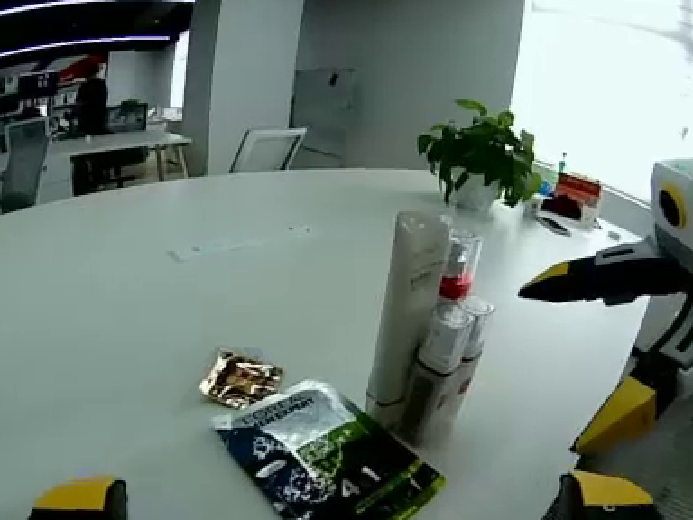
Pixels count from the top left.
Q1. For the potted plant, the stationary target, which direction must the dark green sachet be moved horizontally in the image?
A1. Right.

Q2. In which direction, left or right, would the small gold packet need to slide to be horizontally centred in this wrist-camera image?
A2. Right.

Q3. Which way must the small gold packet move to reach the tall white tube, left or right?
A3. Right.

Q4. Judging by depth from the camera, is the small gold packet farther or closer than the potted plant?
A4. Closer.

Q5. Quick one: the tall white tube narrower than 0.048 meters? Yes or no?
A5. Yes.

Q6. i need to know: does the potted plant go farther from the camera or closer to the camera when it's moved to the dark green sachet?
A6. Closer.

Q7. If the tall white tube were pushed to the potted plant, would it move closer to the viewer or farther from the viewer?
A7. Farther.

